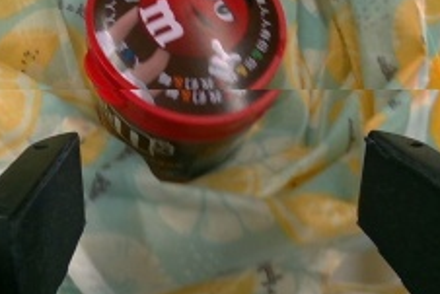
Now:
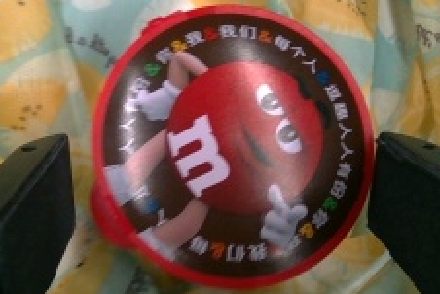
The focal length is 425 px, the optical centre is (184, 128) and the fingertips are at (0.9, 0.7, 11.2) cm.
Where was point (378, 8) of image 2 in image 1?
out of view
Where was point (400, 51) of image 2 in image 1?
[322, 21]
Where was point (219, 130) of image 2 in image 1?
[174, 6]
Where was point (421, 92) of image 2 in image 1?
[337, 38]
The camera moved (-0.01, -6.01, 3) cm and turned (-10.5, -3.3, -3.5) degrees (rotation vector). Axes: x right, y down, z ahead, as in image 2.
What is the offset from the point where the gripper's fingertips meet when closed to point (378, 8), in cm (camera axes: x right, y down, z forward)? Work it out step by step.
In image 1: out of view, so can't triangulate
Depth by eye ≈ 16.9 cm
Right of the camera = (x - centre x) · depth / focal length = (378 - 184) · 16.9 / 425 = 7.7 cm
Down from the camera = (y - centre y) · depth / focal length = (8 - 128) · 16.9 / 425 = -4.8 cm
Offset = (right, down, depth) - fingertips = (7.7, -4.8, 16.9) - (0.9, 0.7, 11.2) = (6.8, -5.5, 5.7) cm
Would closing now pinch that exact spot? no
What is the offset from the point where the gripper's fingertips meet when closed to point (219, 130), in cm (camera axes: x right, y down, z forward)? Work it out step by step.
In image 1: (174, 6)
Lens distortion: small
With the camera's turn undone = (174, 6) rotated by (10.5, 3.3, 3.5) degrees = (209, -84)
Disparity in y = -84 - 130 = -214 px
Pixels from centre = -84 - 128 = -212 px
Depth = (focal length · move down - pixels from centre · move ahead) / disparity = (425 · (-6.01) - (-212) · 3) / (-214) = (-2554.25 - (-636)) / (-214) = -1918.25 / (-214) = 9.0 cm
Right of the camera = (x - centre x) · depth / focal length = (219 - 184) · 9.0 / 425 = 0.7 cm
Down from the camera = (y - centre y) · depth / focal length = (130 - 128) · 9.0 / 425 = 0.0 cm
Offset = (right, down, depth) - fingertips = (0.7, 0.0, 9.0) - (0.9, 0.7, 11.2) = (-0.2, -0.7, -2.2) cm
Would closing now pinch that exact spot? maybe
